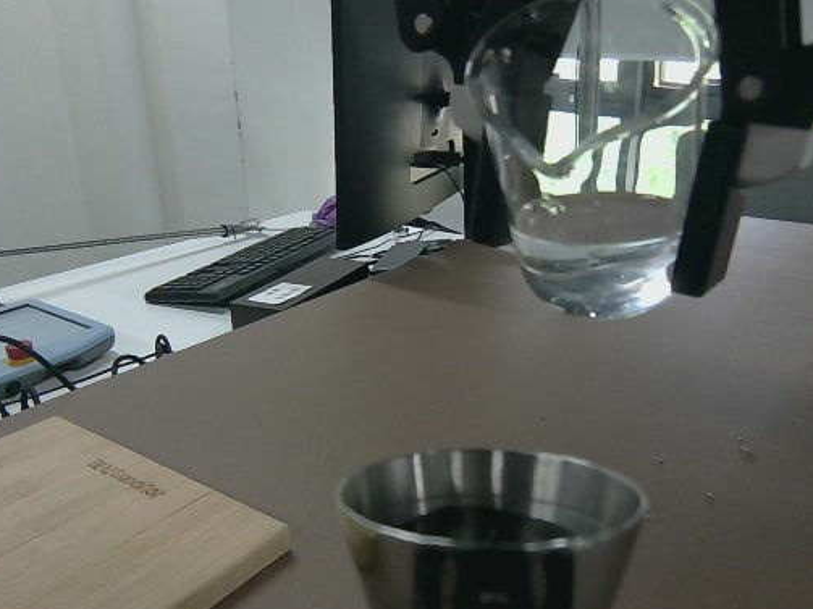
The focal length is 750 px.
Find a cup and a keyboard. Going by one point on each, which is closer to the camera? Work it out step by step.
Cup: at (490, 554), depth ≈ 11.5 cm
Keyboard: at (235, 275), depth ≈ 118.8 cm
Comparison: 11.5 < 118.8
Closer to the camera: cup
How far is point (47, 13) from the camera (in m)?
2.423
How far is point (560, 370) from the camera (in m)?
0.656
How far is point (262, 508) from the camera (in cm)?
47.0
